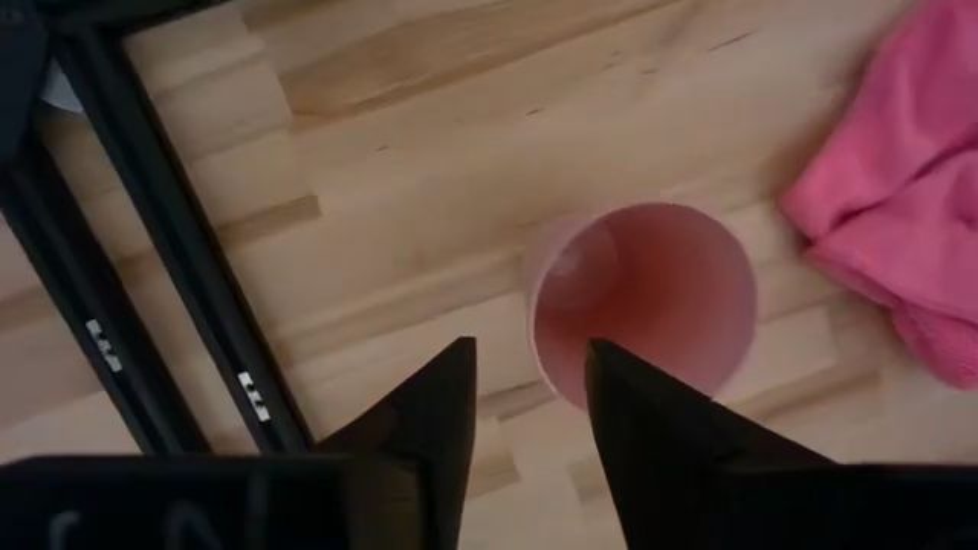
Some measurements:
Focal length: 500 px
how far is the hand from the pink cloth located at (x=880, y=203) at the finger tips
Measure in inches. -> Approximately 9.8 in.
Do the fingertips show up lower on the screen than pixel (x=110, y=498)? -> No.
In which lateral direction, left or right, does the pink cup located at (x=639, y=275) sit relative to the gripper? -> Confirmed: right.
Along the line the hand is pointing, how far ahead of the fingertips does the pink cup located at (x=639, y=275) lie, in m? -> The pink cup located at (x=639, y=275): 0.120 m.
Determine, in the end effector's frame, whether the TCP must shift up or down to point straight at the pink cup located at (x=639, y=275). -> It's down.
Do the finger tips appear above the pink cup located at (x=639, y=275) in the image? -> No.
